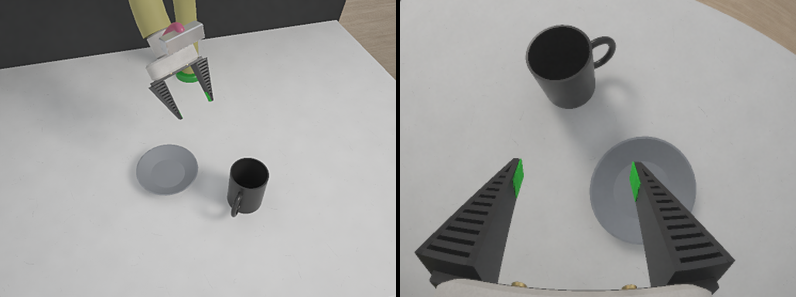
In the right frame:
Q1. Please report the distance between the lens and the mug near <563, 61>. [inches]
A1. 13.3

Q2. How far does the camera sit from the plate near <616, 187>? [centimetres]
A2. 32.1

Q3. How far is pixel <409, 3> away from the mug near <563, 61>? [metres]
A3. 0.491

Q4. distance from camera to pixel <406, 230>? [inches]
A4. 12.6

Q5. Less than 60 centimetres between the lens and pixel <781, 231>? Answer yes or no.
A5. yes

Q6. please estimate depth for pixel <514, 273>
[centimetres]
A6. 31.1

